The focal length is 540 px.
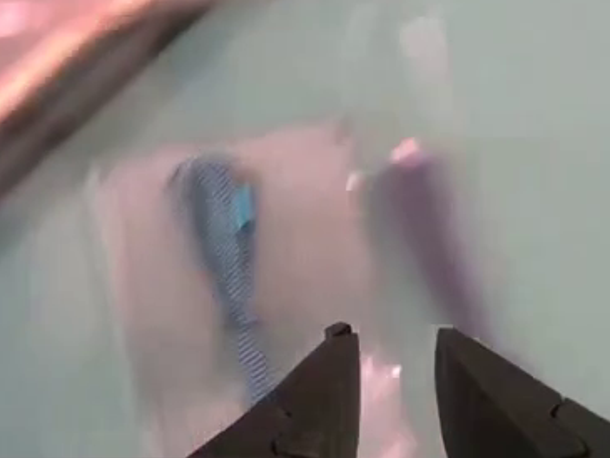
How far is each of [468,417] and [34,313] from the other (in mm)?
238

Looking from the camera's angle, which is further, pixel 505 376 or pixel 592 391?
pixel 592 391

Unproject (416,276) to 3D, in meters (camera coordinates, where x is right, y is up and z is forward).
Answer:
(0.055, -0.023, 0.261)

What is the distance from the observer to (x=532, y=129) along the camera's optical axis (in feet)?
0.878

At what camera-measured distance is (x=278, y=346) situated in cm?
26.0

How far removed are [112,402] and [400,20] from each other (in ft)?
0.765

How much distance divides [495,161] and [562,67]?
0.199ft

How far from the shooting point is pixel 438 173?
0.266 m

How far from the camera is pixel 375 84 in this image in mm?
271

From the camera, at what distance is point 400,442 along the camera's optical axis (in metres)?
0.255

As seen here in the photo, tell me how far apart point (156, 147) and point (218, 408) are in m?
0.129

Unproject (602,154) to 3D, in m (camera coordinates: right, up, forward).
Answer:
(0.152, 0.038, 0.266)

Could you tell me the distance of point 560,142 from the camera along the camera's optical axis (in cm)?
26.7

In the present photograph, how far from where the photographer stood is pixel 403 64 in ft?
0.891

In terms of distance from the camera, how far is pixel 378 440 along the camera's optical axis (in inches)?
10.06

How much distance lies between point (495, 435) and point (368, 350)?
0.624 ft

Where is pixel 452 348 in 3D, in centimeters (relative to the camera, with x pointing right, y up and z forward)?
(2.6, -2.1, 9.3)

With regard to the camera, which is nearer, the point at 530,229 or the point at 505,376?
the point at 505,376

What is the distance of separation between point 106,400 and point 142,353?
2.8 centimetres

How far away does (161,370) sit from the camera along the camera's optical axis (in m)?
0.261
